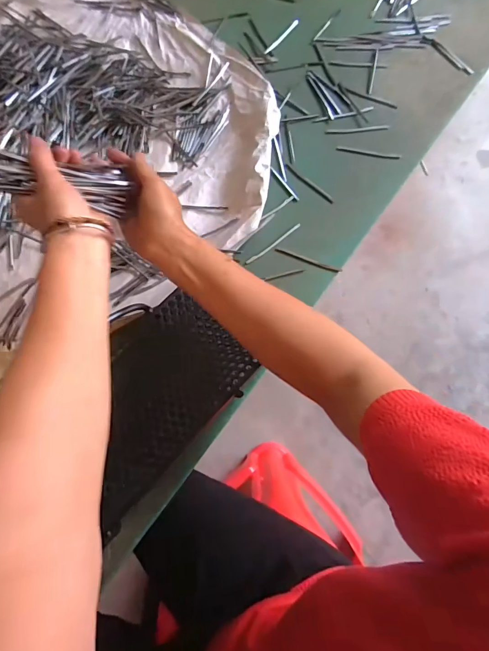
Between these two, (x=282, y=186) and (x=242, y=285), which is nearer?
(x=242, y=285)

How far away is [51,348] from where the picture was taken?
0.910 feet

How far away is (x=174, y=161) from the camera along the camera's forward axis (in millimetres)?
576

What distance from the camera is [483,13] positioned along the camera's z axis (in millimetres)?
632

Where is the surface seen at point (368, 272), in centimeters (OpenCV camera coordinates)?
(40.5, -18.2, 116.8)

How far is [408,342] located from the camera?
116.2 cm

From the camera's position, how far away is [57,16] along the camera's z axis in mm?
645

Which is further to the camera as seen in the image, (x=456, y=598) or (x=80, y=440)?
(x=80, y=440)

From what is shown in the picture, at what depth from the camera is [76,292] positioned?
0.30 m

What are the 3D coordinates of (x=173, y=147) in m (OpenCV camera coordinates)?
(-0.117, -0.298, 0.579)

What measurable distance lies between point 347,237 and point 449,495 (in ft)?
1.35

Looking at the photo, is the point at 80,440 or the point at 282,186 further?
the point at 282,186

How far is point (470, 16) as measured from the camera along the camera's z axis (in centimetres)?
63.1

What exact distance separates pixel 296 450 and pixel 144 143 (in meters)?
0.84

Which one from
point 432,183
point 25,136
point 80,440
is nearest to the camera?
point 80,440

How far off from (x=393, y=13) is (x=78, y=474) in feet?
2.96

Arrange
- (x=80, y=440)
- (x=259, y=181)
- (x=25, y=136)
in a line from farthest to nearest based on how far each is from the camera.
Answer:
(x=25, y=136), (x=259, y=181), (x=80, y=440)

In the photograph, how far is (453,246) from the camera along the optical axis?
1189 mm

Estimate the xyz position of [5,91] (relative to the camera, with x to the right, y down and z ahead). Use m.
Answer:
(-0.399, -0.395, 0.585)

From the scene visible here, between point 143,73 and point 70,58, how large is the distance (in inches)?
4.98

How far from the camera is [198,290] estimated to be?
37.2 centimetres

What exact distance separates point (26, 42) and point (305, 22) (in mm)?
512

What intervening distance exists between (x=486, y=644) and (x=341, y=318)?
3.368ft
